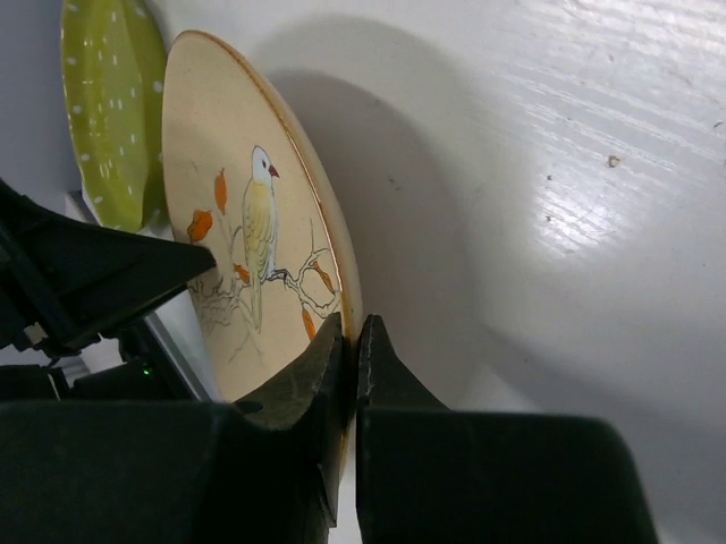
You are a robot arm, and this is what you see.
Estimate the depth separation of point (18,100) relative to point (188,311). [inches] Just the number.
=> 5.2
Depth estimate for point (533,19), please. [inches] Just the number.
=> 4.6
From this vantage point, how far off is point (148,277)? [inches] Just the number.
=> 9.6
I need to know if point (378,104) is closer than 4 in to the camera. Answer yes or no.
=> no
Estimate how far from the lens point (129,155) is. [inches] Just the number.
=> 13.8
Depth estimate for point (233,286), please. [inches] Just the number.
=> 9.4
What's the distance between point (378,104) and point (148,277)? [inches] Just the number.
=> 6.4
